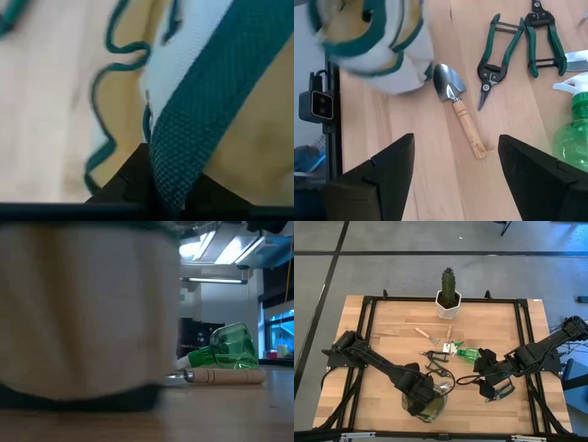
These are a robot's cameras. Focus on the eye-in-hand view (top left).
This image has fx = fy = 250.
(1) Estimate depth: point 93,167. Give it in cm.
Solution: 24.3 cm
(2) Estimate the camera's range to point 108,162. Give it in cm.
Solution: 24.2 cm
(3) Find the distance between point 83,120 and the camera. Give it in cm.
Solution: 23.0 cm
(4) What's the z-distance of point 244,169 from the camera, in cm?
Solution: 24.3 cm
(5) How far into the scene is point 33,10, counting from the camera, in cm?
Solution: 20.3 cm
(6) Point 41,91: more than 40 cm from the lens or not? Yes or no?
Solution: no
